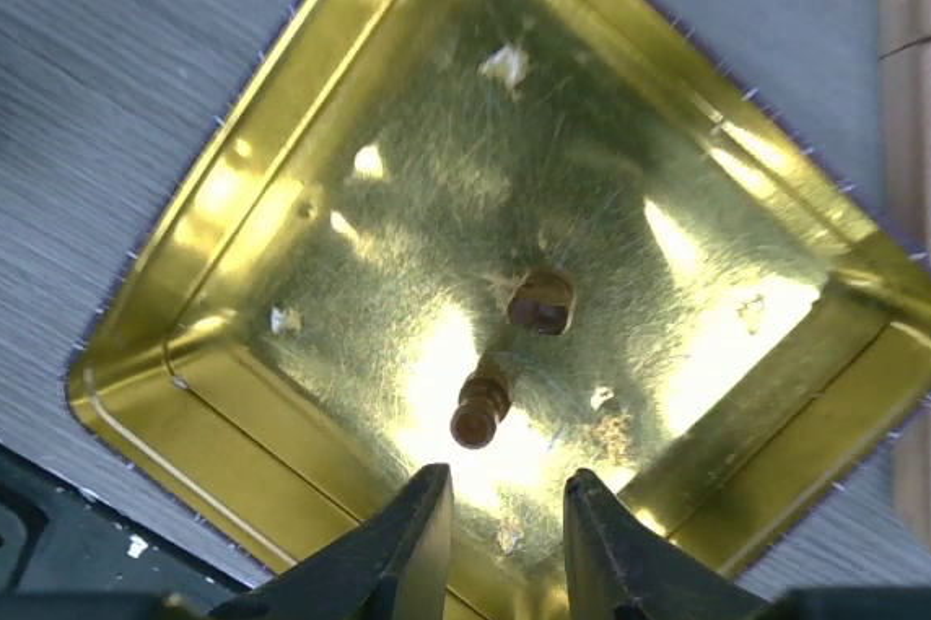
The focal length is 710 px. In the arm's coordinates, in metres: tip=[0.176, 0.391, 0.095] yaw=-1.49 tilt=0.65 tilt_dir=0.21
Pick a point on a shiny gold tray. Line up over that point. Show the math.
Shiny gold tray: at (244, 422)
Spot straight below the gripper: (530, 400)
Error right in the picture ≈ -0.095 m
Error up in the picture ≈ -0.009 m
Picture right, in the arm's axes = (cos(yaw), sin(yaw)) = (cos(-1.49), sin(-1.49)) = (0.081, -0.997)
Picture up, in the arm's axes = (-sin(yaw), cos(yaw)) = (0.997, 0.081)
Move = error right * picture right + error up * picture up = -0.095 * (0.081, -0.997) + (-0.009) * (0.997, 0.081) = (-0.017, 0.094) m
Target = tip + move = (0.176, 0.391) + (-0.017, 0.094) = (0.159, 0.485) m
Distance to move = sqrt((-0.017)^2 + 0.094^2) = 0.096 m
Lined up already (within 0.02 m)? 0.096 >= 0.02, so no
